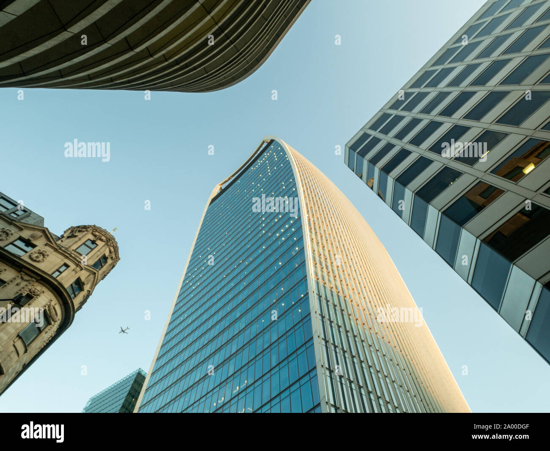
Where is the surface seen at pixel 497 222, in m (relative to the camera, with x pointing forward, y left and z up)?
(9.79, -7.40, 0.08)

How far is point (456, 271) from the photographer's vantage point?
40.1 ft

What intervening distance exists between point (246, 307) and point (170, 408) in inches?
689

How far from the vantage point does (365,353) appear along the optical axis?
34344 mm

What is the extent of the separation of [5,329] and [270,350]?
24178 mm

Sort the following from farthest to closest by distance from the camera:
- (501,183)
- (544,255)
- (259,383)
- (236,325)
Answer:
(236,325) > (259,383) > (501,183) > (544,255)

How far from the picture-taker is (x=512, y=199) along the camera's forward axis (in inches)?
382

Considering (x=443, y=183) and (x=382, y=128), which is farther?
(x=382, y=128)

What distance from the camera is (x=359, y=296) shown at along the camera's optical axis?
48.6 meters

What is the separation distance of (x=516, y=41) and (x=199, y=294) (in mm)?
66683

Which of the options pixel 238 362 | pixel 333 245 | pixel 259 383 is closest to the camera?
pixel 259 383

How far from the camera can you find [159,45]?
1464 cm

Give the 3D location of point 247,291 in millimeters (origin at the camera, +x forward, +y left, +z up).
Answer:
(52000, 4817, -11650)

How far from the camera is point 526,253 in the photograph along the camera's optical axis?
863 cm

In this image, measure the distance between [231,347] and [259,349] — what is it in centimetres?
756

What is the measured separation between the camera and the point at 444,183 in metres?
12.8

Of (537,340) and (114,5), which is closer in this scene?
(537,340)

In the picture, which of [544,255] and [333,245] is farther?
[333,245]

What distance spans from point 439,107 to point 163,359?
6092 cm

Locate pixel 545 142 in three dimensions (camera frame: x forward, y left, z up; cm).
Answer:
(962, -882, 271)

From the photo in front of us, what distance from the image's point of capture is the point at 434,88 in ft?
61.0

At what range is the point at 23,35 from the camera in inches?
428

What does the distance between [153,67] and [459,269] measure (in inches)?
742
